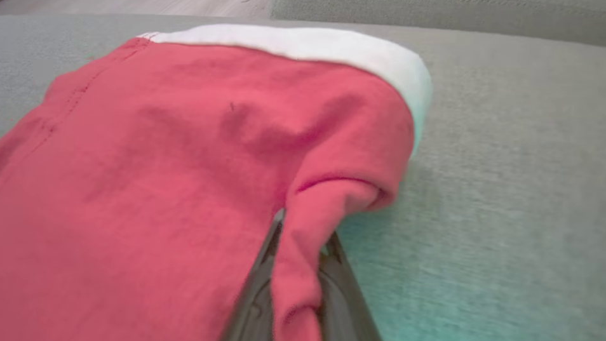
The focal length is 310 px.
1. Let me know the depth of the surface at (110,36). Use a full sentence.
From the viewpoint of this photo, the surface at (110,36) is 26.7 centimetres away.
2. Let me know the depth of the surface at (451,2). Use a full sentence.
The image puts the surface at (451,2) at a depth of 38.8 centimetres.
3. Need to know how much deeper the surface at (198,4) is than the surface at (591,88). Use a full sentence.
In this image, the surface at (198,4) is behind the surface at (591,88) by roughly 109.6 centimetres.
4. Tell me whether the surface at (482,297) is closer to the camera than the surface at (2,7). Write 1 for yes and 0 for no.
1
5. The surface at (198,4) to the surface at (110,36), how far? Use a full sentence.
distance from the surface at (198,4) to the surface at (110,36) is roughly 117.2 centimetres
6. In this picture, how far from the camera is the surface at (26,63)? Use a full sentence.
The camera is separated from the surface at (26,63) by 24.0 centimetres.
